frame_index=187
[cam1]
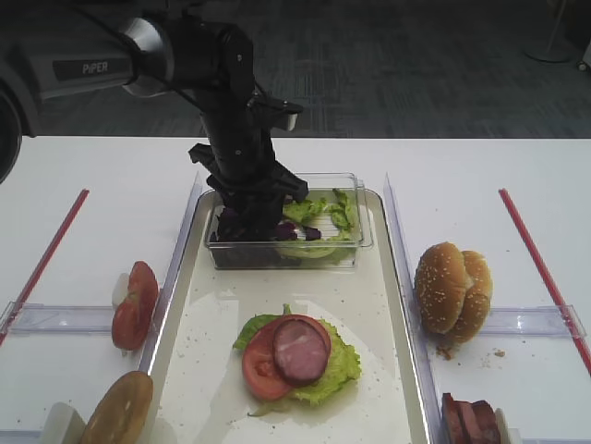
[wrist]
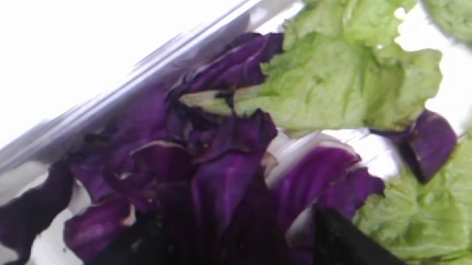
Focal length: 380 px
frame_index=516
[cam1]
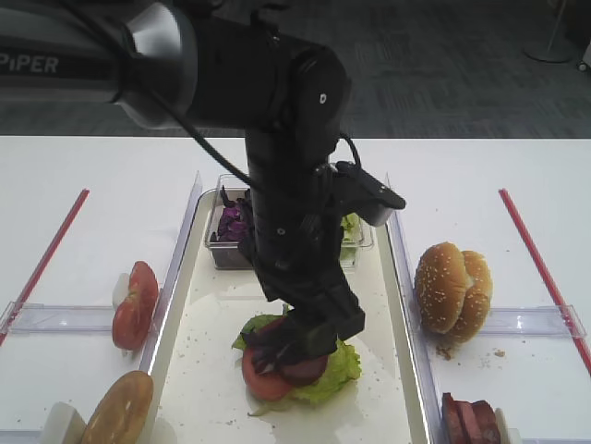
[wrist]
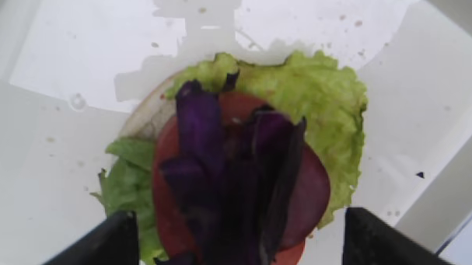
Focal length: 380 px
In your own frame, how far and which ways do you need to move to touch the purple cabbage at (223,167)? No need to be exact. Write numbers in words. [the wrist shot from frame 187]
Left one centimetre; up two centimetres; forward zero centimetres.
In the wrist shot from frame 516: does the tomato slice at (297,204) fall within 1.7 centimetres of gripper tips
No.
